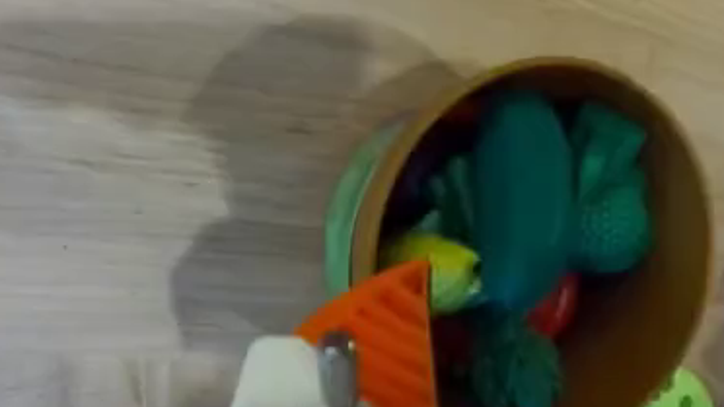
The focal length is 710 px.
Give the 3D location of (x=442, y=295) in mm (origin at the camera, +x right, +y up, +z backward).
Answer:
(26, -29, -224)

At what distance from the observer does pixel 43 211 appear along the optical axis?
0.275 metres

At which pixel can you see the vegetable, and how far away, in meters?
[522,195], 0.229 meters

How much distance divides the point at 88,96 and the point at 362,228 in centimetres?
12.2

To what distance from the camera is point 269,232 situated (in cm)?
30.1

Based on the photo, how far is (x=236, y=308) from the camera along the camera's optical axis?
0.297 meters

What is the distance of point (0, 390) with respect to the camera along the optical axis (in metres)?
0.273

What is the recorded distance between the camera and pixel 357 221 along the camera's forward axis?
236 millimetres

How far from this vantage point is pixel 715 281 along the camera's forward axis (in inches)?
15.05

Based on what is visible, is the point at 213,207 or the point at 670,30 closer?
the point at 213,207

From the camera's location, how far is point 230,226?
29.6 centimetres

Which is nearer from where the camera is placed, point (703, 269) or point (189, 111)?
point (703, 269)

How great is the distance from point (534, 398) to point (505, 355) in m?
0.018

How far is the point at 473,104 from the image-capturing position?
24.9cm

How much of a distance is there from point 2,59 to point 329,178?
0.411 feet

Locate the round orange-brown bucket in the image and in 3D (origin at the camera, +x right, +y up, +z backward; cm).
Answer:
(664, 300), at (11.8, -3.8, -26.5)

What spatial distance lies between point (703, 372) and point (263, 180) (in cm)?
27.2

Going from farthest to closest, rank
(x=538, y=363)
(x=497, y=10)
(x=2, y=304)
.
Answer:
(x=497, y=10)
(x=2, y=304)
(x=538, y=363)

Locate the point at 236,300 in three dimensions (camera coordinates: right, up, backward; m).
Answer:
(-0.051, -0.040, -0.297)
